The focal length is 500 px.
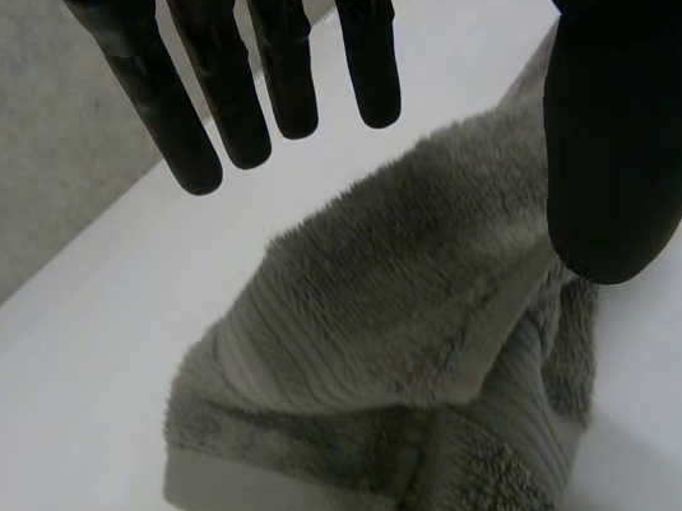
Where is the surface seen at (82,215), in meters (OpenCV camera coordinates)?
(-0.331, -0.051, 0.654)

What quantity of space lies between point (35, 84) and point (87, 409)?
41.4cm

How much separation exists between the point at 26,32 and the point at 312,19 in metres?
0.362

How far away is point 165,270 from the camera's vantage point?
1.446ft

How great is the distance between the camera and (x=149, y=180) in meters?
0.648

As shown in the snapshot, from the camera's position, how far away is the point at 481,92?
0.342 meters

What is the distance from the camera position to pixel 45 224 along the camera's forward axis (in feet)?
2.085

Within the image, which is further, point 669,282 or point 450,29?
point 450,29

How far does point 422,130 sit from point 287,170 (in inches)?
5.25

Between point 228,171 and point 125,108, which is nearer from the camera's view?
point 228,171

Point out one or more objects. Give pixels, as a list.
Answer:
- towel (390,317)

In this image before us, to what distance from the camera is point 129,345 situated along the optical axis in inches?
15.46

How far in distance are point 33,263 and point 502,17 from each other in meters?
0.608

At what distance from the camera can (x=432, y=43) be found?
441 millimetres

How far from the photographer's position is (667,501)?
0.159 metres

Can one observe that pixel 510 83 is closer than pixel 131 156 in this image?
Yes

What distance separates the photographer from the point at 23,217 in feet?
2.039

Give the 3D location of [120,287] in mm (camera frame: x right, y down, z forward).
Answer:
(-204, 29, 473)
